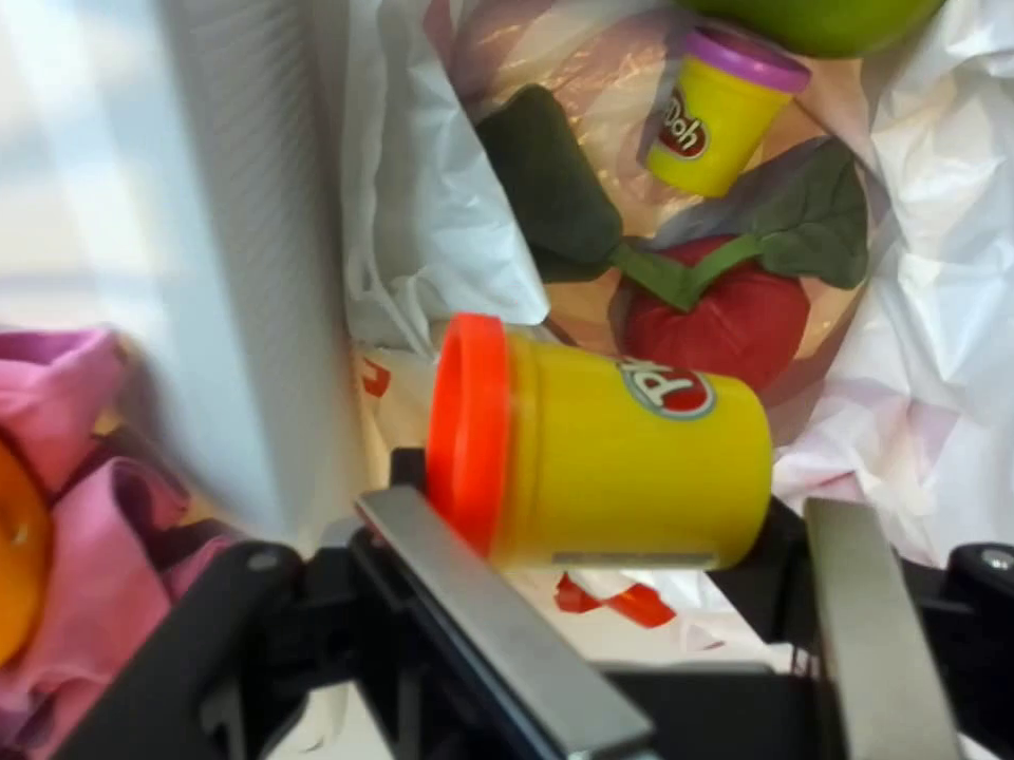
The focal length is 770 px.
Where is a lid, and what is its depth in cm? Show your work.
Position in the image: (747, 56)
Endpoints: (687, 38), (809, 79)
Size in the image = √((809 − 687)² + (79 − 38)²) = 129 px
True size ≈ 4.7 cm
Depth = focal length × true size / size in the image = 770 × 4.7 / 129 = 28.1 cm
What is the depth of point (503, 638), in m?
0.09
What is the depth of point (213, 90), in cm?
19.4
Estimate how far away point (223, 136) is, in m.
0.20
